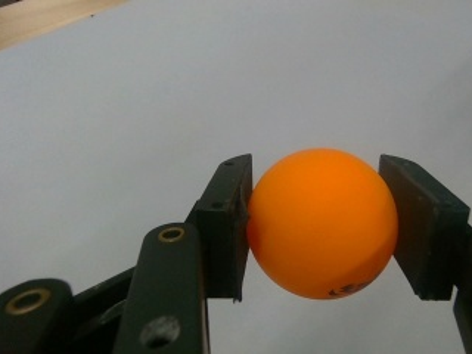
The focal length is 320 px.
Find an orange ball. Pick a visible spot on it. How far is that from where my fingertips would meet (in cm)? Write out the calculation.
Where the fingertips would meet: pixel (311, 182), depth: about 11.2 cm
Orange ball: pixel (323, 226), depth: about 7.8 cm
Ahead = object depth - fingertip depth = 7.8 - 11.2 = -3.4 cm
Right of the fingertips: about 0.0 cm
Down from the fingertips: about 1.0 cm
Distance = sqrt(ahead^2 + right^2 + down^2) = sqrt((-3.4)^2 + 0.0^2 + 1.0^2) = 3.5 cm
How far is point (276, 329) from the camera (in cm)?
18.4
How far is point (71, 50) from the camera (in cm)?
29.4
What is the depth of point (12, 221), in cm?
20.6
